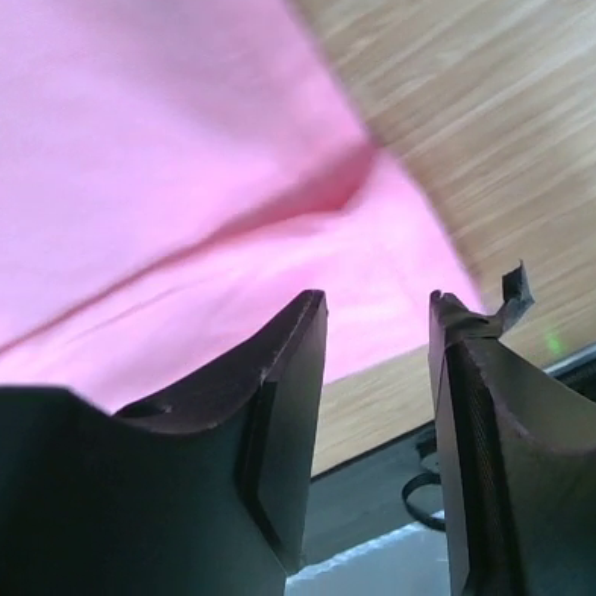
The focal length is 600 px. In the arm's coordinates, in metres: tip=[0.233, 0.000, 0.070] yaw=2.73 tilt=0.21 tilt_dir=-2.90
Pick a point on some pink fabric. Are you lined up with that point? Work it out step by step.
Pink fabric: pixel (138, 163)
Going straight down, the gripper lands at: (346, 154)
Gap right in the picture: about -0.065 m
Gap up in the picture: about 0.004 m
Picture right, in the arm's axes = (cos(yaw), sin(yaw)) = (cos(2.73), sin(2.73)) = (-0.916, 0.400)
Picture up, in the arm's axes = (-sin(yaw), cos(yaw)) = (-0.400, -0.916)
Move = gap right * picture right + gap up * picture up = -0.065 * (-0.916, 0.400) + 0.004 * (-0.400, -0.916) = (0.058, -0.030) m
New position = tip + move = (0.233, 0.000) + (0.058, -0.030) = (0.291, -0.030) m
Distance to move = sqrt(0.058^2 + (-0.030)^2) = 0.065 m
Lined up (within 0.02 m)? 0.065 >= 0.02, so no
